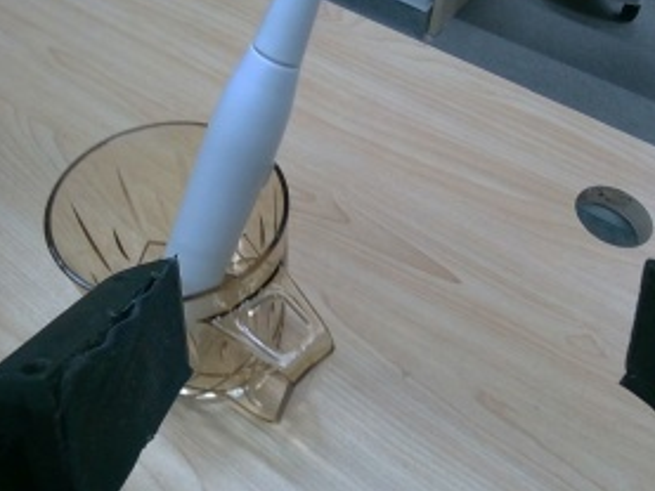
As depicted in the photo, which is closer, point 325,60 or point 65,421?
point 65,421

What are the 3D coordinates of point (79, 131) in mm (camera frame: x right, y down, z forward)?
(-152, -71, 327)

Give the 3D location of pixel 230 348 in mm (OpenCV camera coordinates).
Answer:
(-34, 37, 185)

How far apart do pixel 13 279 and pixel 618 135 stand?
38.9 cm

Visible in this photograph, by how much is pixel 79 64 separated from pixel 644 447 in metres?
0.409

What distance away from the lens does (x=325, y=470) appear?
221mm

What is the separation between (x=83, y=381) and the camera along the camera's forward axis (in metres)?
0.063

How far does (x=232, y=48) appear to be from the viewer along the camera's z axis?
38.4 centimetres

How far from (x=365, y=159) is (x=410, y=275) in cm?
8.8

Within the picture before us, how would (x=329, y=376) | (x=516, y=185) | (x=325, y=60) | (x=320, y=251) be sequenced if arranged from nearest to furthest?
(x=329, y=376)
(x=320, y=251)
(x=516, y=185)
(x=325, y=60)

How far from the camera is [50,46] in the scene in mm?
373

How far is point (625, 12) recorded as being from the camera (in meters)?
1.518

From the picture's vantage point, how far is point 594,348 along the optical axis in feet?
0.853

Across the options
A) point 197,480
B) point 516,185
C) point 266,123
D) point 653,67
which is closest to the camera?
point 266,123

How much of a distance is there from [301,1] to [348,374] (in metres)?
0.167

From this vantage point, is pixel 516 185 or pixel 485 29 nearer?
pixel 516 185

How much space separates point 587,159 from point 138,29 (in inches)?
13.29

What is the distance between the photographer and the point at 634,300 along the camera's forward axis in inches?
10.92

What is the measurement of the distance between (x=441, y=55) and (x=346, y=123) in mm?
113

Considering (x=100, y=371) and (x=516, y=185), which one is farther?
(x=516, y=185)

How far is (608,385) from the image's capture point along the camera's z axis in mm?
249

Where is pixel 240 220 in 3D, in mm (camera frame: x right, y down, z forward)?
(-31, -9, 187)

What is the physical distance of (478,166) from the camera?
0.331 metres
